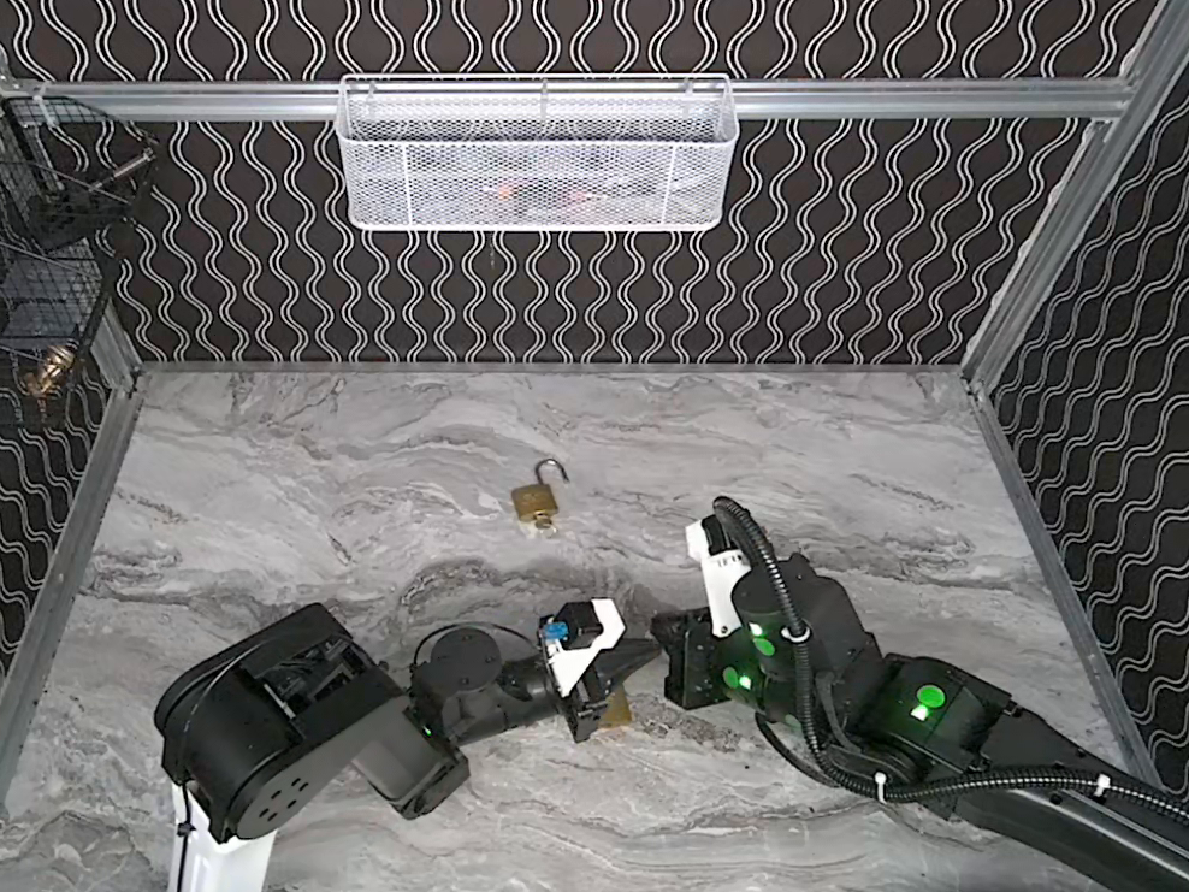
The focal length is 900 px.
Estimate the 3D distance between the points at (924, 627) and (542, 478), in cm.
46.3
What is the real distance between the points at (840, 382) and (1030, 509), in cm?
28.5
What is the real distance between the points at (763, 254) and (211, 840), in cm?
92.5
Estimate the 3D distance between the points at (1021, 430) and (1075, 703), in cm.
40.1
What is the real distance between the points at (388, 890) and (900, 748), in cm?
50.1
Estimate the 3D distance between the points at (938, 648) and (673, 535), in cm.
30.8
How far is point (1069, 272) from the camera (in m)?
1.087
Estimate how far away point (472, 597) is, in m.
1.015
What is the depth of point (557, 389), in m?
1.212
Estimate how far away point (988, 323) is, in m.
1.201
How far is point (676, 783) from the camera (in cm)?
88.1
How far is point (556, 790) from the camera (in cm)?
87.5
